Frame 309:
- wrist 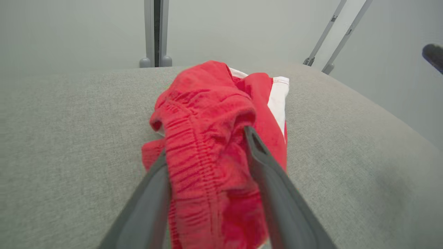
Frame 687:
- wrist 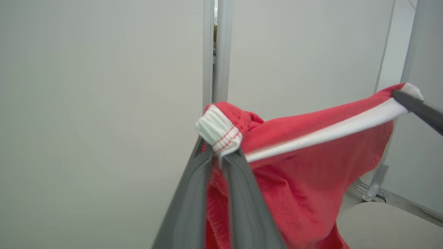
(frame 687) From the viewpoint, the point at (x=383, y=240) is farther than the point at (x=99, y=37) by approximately 6 centimetres.
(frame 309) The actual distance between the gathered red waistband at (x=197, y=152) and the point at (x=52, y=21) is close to 60 centimetres.
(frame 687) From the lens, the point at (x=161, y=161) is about 43 centimetres away.
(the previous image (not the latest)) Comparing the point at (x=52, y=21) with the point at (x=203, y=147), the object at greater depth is the point at (x=52, y=21).
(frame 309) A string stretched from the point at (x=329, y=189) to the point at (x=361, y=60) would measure 99 centimetres.
